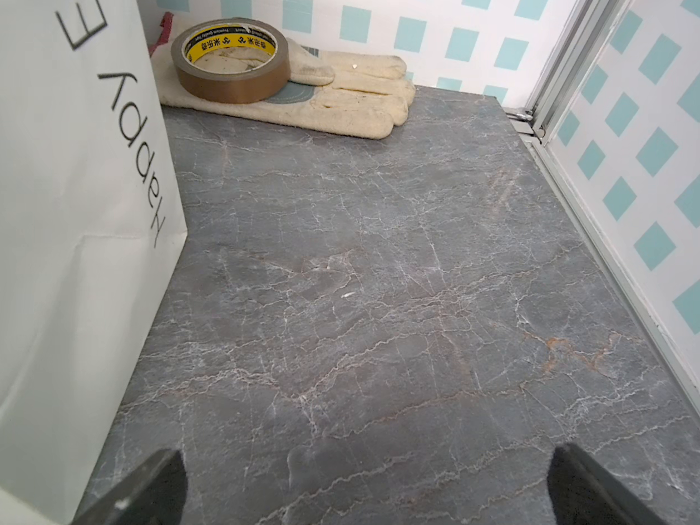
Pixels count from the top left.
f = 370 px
If the end effector wanted to touch the tape roll at column 255, row 84, how should it shift along each of its own axes? Answer: Move 9.5 centimeters left, 7.6 centimeters up and 28.5 centimeters forward.
If the end effector wanted to touch the white paper bag at column 14, row 230, how should it shift along each of its own axes? Answer: Move 9.2 centimeters left, 5.3 centimeters up and 2.7 centimeters forward.
